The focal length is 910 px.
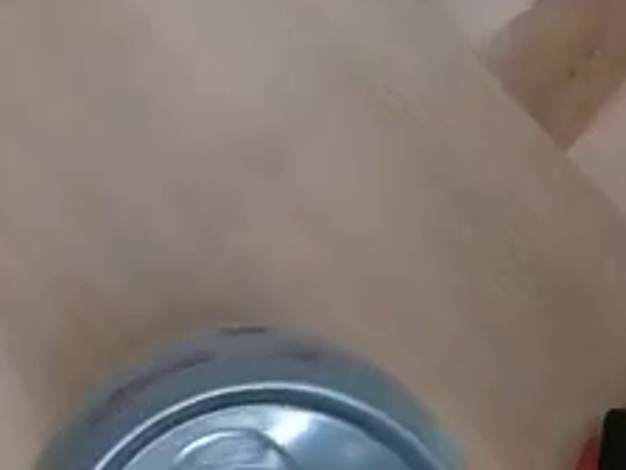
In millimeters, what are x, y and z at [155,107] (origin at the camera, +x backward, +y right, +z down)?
(-234, -41, -33)

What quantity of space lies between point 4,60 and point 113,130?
0.033 m

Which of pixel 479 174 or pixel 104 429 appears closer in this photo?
pixel 104 429

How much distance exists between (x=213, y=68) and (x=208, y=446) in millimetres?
148

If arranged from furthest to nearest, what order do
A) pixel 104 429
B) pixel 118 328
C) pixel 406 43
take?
pixel 406 43 → pixel 118 328 → pixel 104 429

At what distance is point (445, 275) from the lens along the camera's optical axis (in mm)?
246

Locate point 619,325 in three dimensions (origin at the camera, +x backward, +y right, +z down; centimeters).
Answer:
(-25.4, 8.2, 2.5)

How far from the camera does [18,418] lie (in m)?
0.218

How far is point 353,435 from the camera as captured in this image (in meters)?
0.112

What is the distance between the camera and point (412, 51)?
25.0 centimetres

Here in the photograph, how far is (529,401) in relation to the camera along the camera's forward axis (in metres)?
0.247

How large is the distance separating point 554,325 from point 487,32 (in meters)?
0.104

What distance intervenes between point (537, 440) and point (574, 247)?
0.173 feet

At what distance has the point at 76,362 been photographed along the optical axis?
0.223 meters

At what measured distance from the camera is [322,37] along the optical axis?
245 mm

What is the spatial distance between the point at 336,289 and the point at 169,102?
0.065 metres

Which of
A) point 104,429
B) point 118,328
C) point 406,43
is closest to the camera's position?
point 104,429

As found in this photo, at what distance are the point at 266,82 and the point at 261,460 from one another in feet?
0.486

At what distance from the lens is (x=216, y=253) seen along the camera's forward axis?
0.234 metres

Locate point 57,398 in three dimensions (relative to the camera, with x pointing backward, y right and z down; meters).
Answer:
(-0.221, -0.065, 0.041)

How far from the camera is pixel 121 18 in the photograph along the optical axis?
0.235 m

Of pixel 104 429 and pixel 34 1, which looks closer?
pixel 104 429
